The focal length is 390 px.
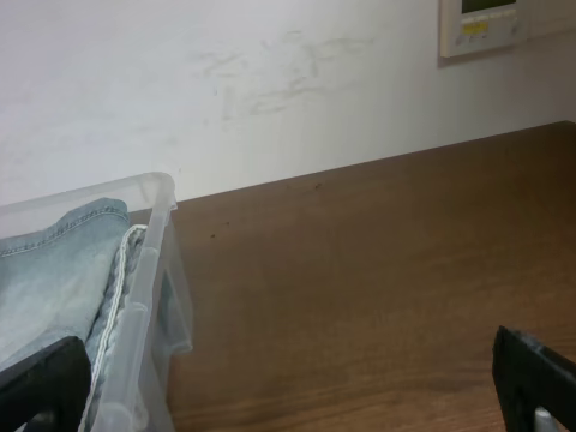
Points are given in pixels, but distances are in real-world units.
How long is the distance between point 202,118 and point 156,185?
0.27 m

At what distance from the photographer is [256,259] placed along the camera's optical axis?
1.471 feet

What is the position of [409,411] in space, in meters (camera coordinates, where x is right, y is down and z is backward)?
(0.082, 0.132, -0.265)

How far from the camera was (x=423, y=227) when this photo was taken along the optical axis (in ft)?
1.50

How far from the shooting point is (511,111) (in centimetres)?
66.4

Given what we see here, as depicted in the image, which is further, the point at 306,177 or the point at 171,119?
the point at 306,177

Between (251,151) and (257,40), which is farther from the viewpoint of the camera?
(251,151)

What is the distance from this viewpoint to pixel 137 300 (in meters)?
0.20

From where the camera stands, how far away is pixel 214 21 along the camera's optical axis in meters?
0.53

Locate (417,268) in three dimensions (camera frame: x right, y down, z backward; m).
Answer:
(0.129, 0.052, -0.396)

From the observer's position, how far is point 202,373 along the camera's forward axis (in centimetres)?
31.6

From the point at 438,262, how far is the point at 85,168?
1.664ft

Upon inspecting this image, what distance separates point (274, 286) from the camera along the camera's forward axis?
402 mm

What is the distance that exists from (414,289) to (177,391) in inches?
8.92

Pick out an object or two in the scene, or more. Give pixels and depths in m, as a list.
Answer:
- wall-mounted panel [495,24]: 0.594 m
- light jeans [1,299]: 0.285 m

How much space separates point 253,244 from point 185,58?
28.2 cm

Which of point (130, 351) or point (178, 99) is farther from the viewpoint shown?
point (178, 99)

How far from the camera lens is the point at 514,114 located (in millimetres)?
667
